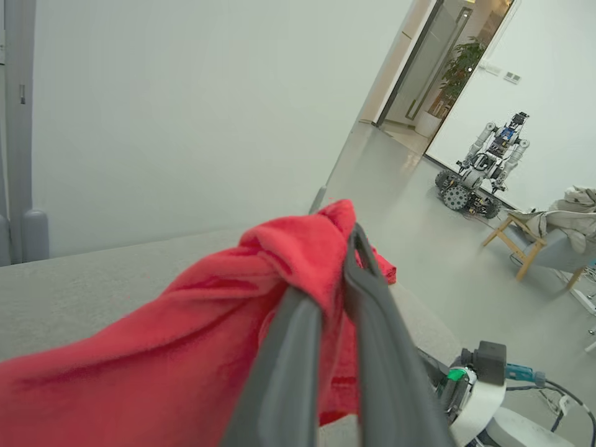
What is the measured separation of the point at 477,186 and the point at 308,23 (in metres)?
2.483

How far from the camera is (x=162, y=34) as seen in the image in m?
0.601

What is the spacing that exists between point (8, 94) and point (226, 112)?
419 millimetres

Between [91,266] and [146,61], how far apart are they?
0.422 m

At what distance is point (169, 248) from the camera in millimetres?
522

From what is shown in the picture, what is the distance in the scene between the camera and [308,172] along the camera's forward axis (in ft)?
3.966

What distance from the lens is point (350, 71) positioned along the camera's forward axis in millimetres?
982

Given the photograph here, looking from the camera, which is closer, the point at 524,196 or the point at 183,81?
the point at 183,81

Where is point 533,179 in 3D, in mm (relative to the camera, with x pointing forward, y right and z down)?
(2755, 2365, -438)

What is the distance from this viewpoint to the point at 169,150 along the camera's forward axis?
776 mm

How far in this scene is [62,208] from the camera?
709mm

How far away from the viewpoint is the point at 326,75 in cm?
93.1

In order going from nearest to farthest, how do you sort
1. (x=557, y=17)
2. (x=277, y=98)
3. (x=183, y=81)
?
(x=183, y=81) < (x=277, y=98) < (x=557, y=17)

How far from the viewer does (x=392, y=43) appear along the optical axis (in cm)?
100.5

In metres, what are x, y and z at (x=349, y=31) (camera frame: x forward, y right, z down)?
(0.870, 0.154, -0.580)

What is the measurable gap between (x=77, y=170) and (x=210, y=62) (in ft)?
1.216

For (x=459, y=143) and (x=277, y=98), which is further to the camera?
(x=459, y=143)
